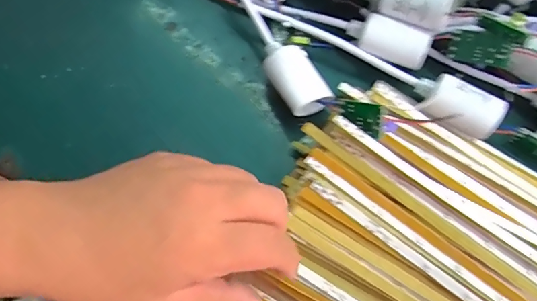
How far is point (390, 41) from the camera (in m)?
0.29
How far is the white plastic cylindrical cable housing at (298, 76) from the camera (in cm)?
30.3
